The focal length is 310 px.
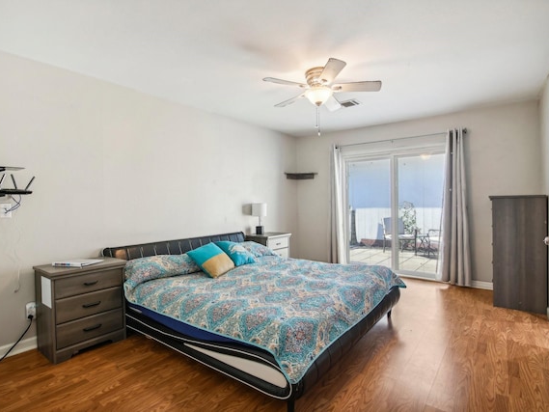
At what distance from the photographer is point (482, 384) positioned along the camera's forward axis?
2.16 m

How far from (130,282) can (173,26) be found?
7.04ft

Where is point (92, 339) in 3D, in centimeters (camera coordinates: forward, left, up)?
(262, 158, -115)

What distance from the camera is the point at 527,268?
3.62 metres

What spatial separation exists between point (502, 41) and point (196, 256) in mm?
3348

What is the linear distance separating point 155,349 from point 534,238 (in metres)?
4.17

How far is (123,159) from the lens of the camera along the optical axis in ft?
11.0

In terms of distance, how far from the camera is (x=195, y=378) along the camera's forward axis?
221 cm

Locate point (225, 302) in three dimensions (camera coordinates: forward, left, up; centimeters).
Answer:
(226, 36, -71)

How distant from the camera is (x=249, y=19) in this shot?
2.17 metres

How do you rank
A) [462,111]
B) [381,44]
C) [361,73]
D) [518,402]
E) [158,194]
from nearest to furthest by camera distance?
[518,402], [381,44], [361,73], [158,194], [462,111]

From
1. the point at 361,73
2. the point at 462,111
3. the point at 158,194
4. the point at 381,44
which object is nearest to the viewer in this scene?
the point at 381,44

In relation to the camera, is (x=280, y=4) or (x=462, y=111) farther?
(x=462, y=111)

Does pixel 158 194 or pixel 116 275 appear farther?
pixel 158 194

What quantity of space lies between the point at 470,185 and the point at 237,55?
3831mm

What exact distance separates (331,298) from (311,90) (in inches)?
73.8

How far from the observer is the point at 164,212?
3.76 metres

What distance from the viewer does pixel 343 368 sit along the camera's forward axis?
2.37 meters

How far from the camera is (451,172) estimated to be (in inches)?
183

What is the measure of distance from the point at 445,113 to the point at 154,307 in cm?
467

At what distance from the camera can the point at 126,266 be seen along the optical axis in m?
2.88

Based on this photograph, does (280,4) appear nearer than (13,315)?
Yes

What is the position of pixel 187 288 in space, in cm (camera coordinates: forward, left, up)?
(263, 75, -70)
